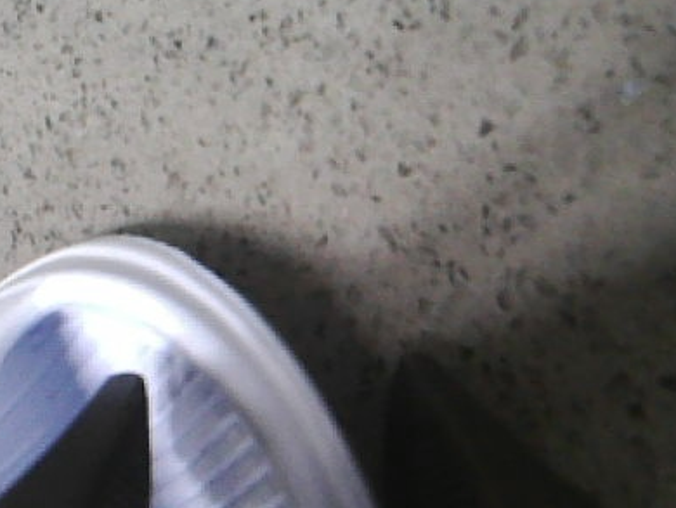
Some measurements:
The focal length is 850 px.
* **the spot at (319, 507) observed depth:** 12.2 cm
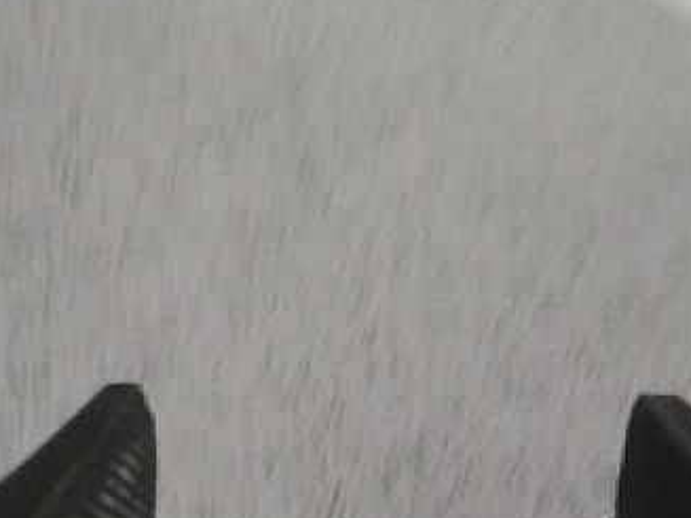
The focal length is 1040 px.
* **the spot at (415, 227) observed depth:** 33.3 cm
